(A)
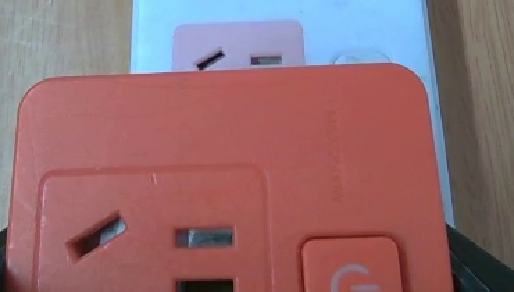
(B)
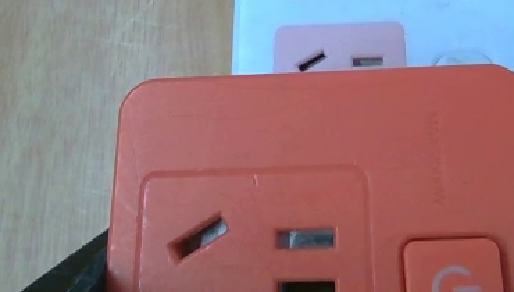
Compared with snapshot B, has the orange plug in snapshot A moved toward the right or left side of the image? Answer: left
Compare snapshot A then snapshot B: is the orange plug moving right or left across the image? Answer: right
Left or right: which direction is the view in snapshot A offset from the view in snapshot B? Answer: right
